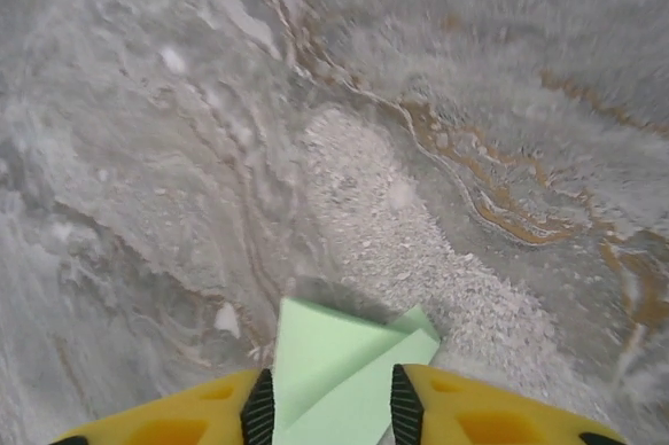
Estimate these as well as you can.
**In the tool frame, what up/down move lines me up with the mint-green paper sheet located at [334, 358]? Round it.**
down: 7 cm

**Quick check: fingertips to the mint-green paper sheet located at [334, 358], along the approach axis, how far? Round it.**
around 9 cm

